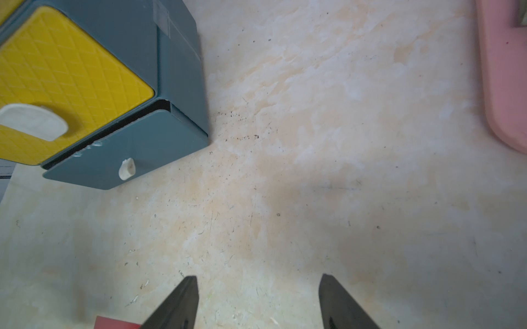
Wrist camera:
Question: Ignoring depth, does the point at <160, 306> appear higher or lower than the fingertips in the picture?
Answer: The point at <160, 306> is lower in the picture.

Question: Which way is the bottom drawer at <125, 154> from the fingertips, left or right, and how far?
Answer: That's 15.2 centimetres left.

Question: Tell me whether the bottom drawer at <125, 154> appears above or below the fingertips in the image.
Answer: The bottom drawer at <125, 154> appears above the fingertips in the image.

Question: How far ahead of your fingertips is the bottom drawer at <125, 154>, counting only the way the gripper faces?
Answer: Approximately 12.8 centimetres.

